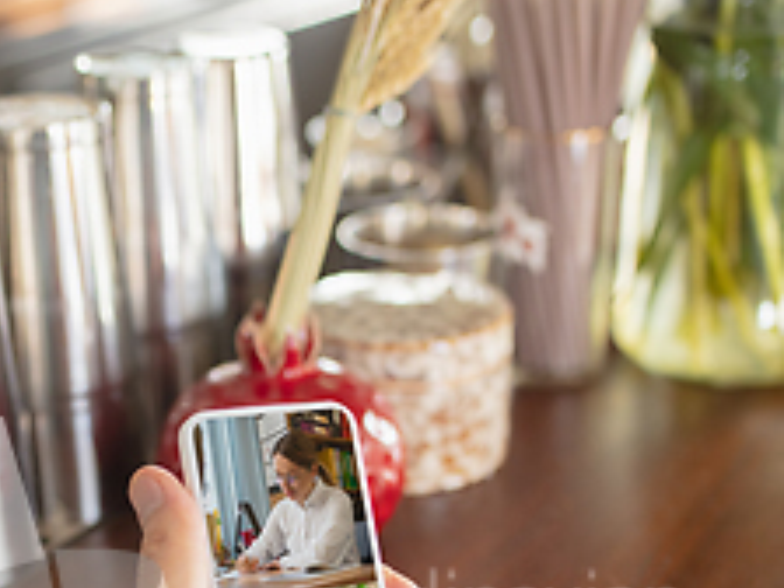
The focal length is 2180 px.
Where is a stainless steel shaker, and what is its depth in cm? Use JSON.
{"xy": [64, 299], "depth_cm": 92.0}
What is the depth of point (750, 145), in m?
1.036
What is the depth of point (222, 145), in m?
0.989
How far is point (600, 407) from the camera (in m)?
1.090
